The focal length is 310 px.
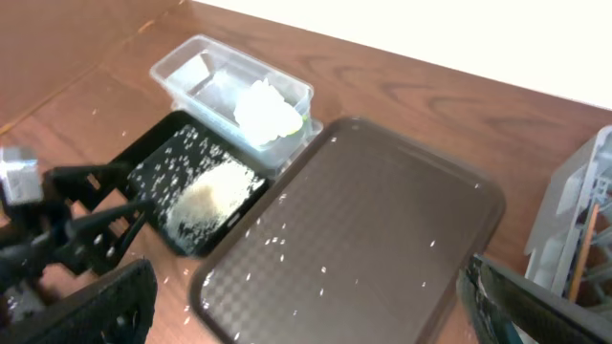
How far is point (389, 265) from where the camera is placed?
418mm

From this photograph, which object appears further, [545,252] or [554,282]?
[545,252]

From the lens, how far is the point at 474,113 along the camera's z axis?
0.537m

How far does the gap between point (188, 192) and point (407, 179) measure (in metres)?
0.365

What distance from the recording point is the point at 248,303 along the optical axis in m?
0.421

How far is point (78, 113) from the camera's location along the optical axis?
27.99 inches

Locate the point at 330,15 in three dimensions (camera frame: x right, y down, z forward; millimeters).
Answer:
(60, -341, 682)

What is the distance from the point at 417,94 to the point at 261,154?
0.318 metres

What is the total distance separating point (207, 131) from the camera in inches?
23.69

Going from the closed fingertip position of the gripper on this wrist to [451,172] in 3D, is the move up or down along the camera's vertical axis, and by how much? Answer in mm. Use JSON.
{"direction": "up", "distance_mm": 31}

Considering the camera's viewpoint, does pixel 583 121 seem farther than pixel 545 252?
Yes

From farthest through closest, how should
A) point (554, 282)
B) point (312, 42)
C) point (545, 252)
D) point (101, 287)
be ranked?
1. point (312, 42)
2. point (545, 252)
3. point (554, 282)
4. point (101, 287)

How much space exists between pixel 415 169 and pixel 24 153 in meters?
0.481

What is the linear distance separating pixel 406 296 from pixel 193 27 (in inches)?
32.73

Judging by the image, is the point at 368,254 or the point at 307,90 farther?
the point at 307,90

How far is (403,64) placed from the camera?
0.631 m

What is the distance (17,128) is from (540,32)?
106.5 cm

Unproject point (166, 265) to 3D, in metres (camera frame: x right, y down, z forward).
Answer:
(-0.208, 0.145, 0.473)

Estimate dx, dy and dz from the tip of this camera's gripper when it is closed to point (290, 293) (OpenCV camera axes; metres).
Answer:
(-0.017, 0.132, 0.324)

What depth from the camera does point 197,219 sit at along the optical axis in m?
0.503

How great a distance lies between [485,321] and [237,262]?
409 millimetres

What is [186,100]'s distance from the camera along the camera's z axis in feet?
1.797

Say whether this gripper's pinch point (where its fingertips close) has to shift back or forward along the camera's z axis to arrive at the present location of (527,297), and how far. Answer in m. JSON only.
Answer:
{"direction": "back", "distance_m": 0.026}

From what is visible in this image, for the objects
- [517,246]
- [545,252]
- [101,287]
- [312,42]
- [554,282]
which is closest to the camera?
[101,287]

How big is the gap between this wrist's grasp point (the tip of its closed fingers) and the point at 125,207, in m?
0.285

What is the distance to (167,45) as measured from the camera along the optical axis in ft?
2.667

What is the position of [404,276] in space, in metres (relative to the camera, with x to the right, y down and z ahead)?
(0.133, 0.140, 0.407)
